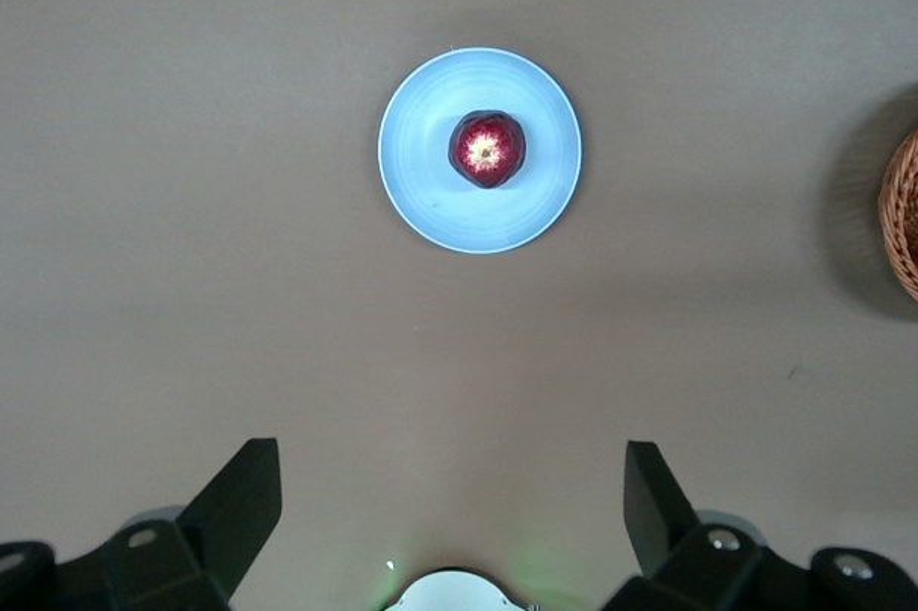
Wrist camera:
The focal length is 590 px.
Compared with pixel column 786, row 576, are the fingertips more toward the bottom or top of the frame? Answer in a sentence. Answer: The fingertips are nearer the top of the frame than pixel column 786, row 576.
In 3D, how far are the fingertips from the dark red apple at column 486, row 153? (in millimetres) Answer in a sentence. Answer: Measured at the fingertips, my distance to the dark red apple at column 486, row 153 is 379 millimetres.
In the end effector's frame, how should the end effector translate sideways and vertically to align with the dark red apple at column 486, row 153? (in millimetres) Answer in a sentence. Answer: The in-plane displacement from the gripper axis to the dark red apple at column 486, row 153 amounts to 7 millimetres to the right and 119 millimetres up.
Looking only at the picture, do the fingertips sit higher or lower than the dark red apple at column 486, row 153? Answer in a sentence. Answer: In the picture, the fingertips appear lower than the dark red apple at column 486, row 153.
